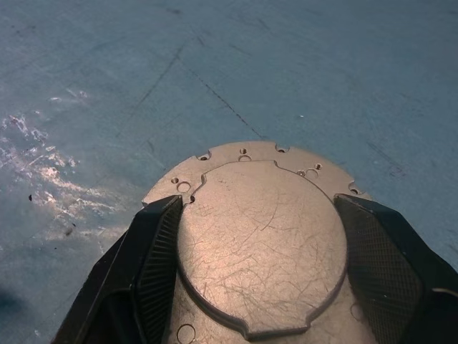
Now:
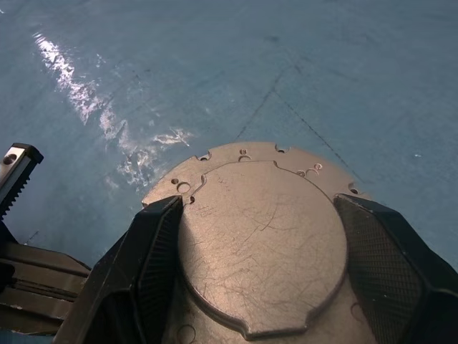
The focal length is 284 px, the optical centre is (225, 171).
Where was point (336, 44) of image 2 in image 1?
[234, 22]
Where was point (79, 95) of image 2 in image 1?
out of view
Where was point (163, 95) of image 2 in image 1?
[55, 55]
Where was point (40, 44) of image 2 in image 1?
out of view
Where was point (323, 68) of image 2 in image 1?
[223, 42]
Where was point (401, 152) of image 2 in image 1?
[289, 113]
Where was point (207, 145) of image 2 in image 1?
[110, 107]
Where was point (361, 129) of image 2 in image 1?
[257, 94]
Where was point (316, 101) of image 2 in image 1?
[218, 69]
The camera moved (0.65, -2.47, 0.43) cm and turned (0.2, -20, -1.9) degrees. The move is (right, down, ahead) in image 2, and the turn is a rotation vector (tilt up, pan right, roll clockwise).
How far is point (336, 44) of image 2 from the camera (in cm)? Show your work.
Match in image 1: (234, 22)
Lens distortion: small
With the camera's turn undone = (234, 22) rotated by (-0.2, 20, 1.9) degrees = (344, 14)
Disparity in y = 14 - 44 = -30 px
Pixels from centre = 14 - 171 = -157 px
Depth = (focal length * move down - pixels from centre * move ahead) / disparity = (284 * (-2.47) - (-157) * 0.43) / (-30) = (-701.48 - (-67.51)) / (-30) = -633.97 / (-30) = 21.1 cm
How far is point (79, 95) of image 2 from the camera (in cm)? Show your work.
Match in image 1: out of view, so can't triangulate
Estimated depth ~ 25.5 cm
